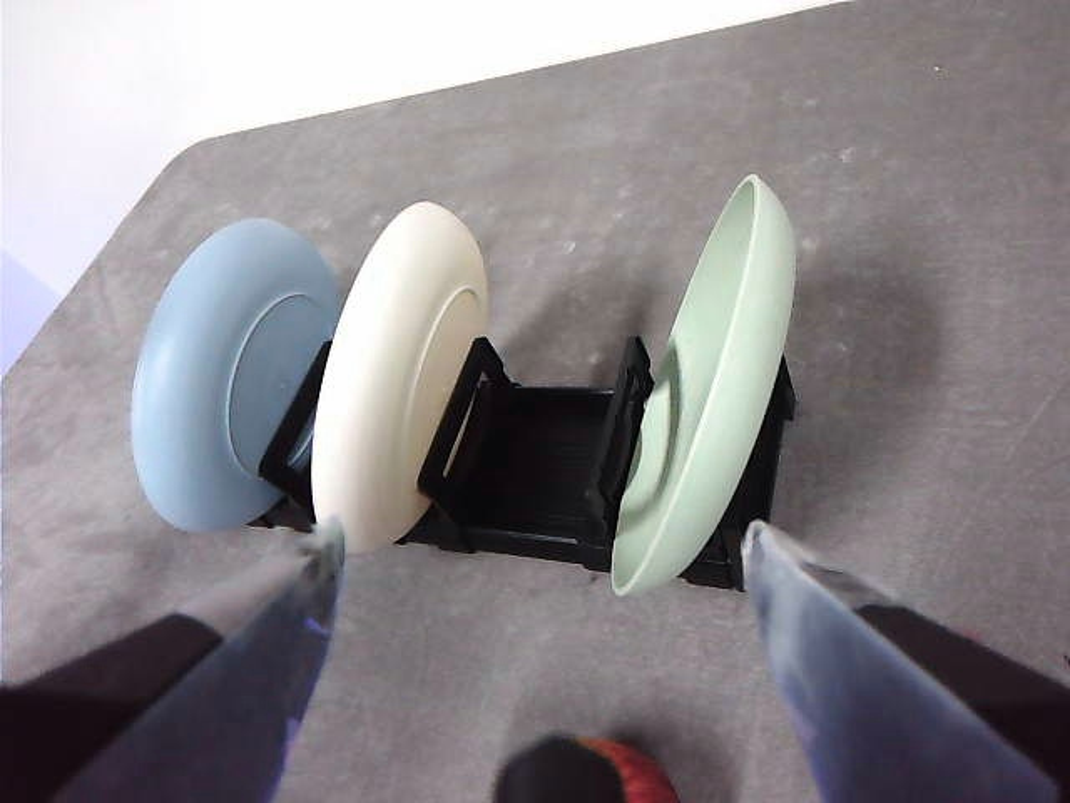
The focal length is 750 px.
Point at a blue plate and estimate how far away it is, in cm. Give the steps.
Position in the image: (209, 378)
Edges: (177, 528), (274, 222)
Span in pixels = √((274 − 177)² + (528 − 222)²) = 321 px
Real span ≈ 19.0 cm
Depth = focal length × real span / span in pixels = 750 × 19.0 / 321 = 44.4 cm
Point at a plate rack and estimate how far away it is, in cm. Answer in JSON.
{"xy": [552, 467], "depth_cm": 47.2}
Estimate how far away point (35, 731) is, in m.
0.061
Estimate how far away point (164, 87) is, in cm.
93.0
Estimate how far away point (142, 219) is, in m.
0.922
